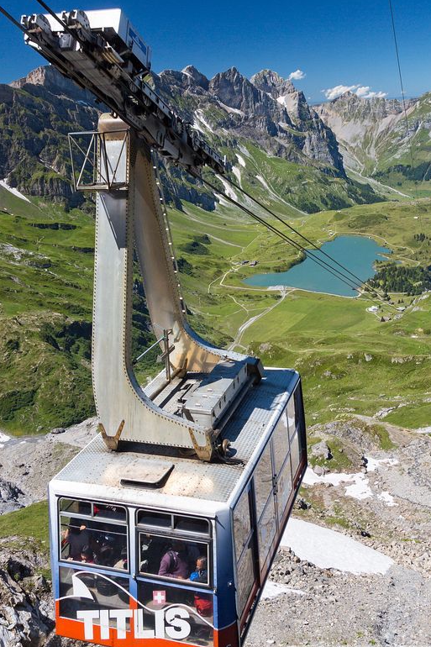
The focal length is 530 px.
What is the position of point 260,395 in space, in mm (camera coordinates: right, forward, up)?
(1248, 14822, -1987)

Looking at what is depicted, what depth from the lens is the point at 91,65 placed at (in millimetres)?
9455

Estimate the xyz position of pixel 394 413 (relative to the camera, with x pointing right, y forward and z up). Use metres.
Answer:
(17.85, 52.61, -8.97)

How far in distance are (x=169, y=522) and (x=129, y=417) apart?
2834 mm

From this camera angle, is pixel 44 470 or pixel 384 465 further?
pixel 44 470

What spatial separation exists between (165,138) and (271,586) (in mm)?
20065

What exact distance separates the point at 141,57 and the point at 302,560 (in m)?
23.8

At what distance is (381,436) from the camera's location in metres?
42.8

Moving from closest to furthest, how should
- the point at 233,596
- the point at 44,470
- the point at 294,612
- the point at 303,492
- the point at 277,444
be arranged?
the point at 233,596 < the point at 277,444 < the point at 294,612 < the point at 303,492 < the point at 44,470

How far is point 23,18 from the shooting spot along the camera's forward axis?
29.7ft

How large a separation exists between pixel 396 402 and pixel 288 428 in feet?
152

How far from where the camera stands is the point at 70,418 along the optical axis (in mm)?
79820

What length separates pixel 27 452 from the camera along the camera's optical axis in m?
64.6

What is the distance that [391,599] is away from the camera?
23.3 meters

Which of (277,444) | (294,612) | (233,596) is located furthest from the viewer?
(294,612)

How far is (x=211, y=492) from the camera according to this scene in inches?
409

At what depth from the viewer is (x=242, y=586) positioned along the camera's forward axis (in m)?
10.8

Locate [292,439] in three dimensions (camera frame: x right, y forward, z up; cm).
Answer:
(225, 1546, -336)

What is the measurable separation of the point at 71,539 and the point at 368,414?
4824cm

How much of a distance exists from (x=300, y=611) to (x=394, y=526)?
1104 centimetres

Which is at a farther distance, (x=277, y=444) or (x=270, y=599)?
(x=270, y=599)

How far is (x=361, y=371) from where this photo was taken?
242 ft

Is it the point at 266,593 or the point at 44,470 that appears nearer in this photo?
the point at 266,593
